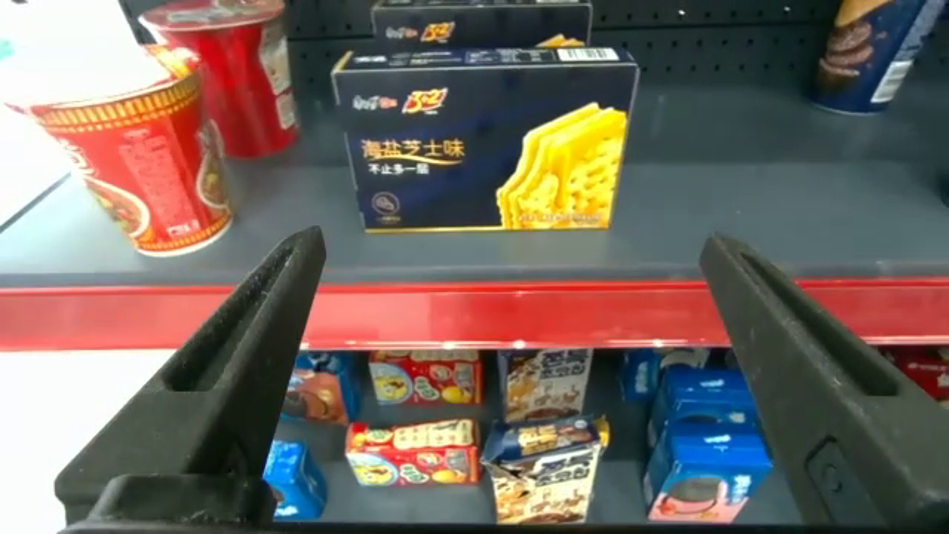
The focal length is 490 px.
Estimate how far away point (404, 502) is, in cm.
58.3
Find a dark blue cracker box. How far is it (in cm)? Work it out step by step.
Position in the image: (487, 141)
Edges: (345, 142), (625, 138)
Span in the image = sqrt((625 - 345)**2 + (142 - 138)**2) = 280 px
Real span ~ 15.8 cm
Depth = focal length * real span / span in the image = 490 * 15.8 / 280 = 27.6 cm
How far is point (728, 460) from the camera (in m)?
0.484
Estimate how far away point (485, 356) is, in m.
0.685
